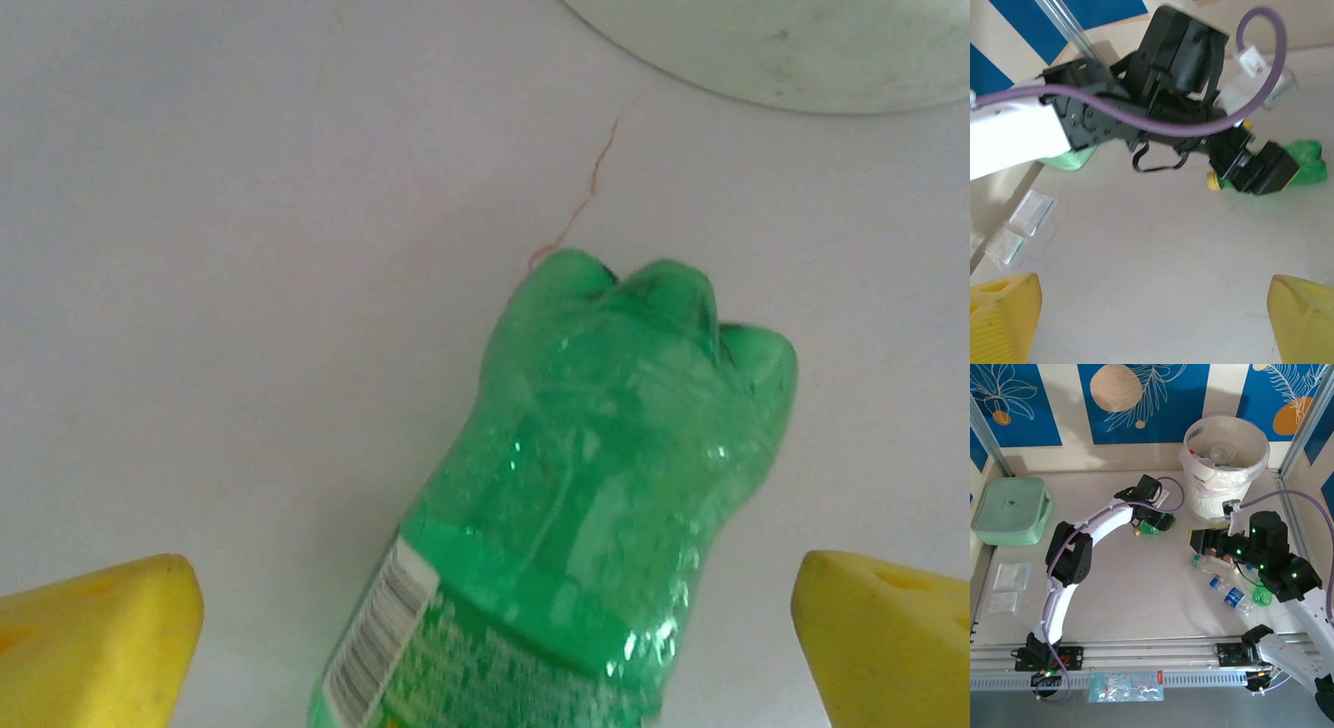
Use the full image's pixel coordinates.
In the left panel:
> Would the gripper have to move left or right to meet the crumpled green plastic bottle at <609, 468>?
right
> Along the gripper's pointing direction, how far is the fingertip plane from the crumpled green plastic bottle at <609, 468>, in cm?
~1.3 centimeters
